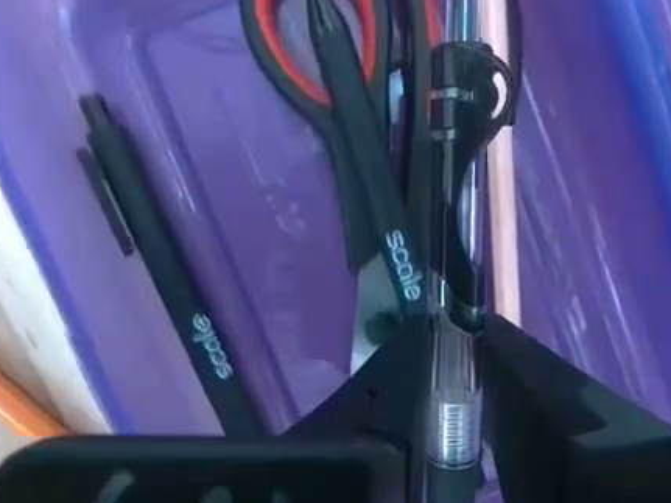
- move to the black pen @ (452, 196) in tool frame: Left 1 mm, up 30 mm and back 1 mm
- distance from fingertips to the red-handled scissors @ (310, 22): 88 mm
- horizontal and vertical end effector correction for the barrel @ (447, 369): Left 2 mm and down 2 mm
